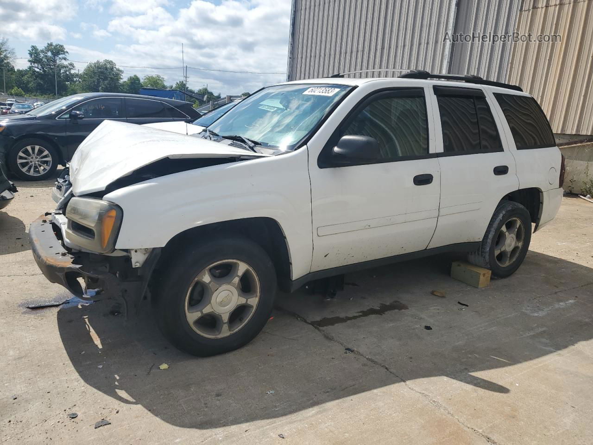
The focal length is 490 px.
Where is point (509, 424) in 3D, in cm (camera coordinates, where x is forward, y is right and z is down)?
(271, 118, 112)

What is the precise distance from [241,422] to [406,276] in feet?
9.35

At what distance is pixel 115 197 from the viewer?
9.05ft

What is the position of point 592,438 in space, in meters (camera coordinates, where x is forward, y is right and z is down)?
(2.63, 1.60, 1.16)

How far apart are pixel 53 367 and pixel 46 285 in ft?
4.70

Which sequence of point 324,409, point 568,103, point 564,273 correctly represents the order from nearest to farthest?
point 324,409
point 564,273
point 568,103

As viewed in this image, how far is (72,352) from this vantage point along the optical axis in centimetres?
318

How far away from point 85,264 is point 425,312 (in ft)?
8.90

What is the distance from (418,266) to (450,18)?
27.5ft

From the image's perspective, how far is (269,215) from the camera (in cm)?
318

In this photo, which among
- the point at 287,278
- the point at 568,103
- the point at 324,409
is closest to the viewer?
the point at 324,409

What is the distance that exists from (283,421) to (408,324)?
164 cm

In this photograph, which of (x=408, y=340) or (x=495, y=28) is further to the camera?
(x=495, y=28)

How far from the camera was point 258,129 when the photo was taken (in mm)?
3873

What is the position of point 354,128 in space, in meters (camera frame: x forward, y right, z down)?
(3.60, 0.43, -0.70)

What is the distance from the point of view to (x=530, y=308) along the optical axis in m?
4.39

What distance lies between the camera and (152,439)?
7.93ft

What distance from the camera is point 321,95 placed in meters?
3.81

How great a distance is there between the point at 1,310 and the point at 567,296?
4976 millimetres

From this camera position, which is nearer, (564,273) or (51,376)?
(51,376)

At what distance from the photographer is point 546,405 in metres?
2.91

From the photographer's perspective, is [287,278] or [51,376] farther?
[287,278]

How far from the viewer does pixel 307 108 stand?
3.74m
